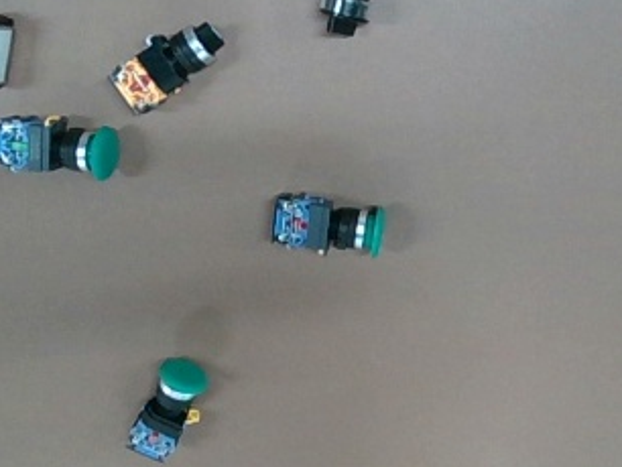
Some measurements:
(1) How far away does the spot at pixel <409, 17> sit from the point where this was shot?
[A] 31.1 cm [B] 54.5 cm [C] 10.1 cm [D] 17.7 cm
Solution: B
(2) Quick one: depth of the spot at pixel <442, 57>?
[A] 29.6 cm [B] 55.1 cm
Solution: B
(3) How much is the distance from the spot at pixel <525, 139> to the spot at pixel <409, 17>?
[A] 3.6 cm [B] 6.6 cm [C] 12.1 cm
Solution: C
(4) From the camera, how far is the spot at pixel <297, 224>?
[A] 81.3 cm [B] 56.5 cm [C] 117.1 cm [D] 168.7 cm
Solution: B
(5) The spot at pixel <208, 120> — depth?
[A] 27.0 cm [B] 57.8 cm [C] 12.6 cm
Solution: B
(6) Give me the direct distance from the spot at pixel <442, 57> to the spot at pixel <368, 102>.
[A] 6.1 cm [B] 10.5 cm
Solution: A
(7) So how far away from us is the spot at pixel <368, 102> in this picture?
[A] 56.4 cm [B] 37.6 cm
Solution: A
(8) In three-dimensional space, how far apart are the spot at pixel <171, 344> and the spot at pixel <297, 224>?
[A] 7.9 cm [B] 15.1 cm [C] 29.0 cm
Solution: B
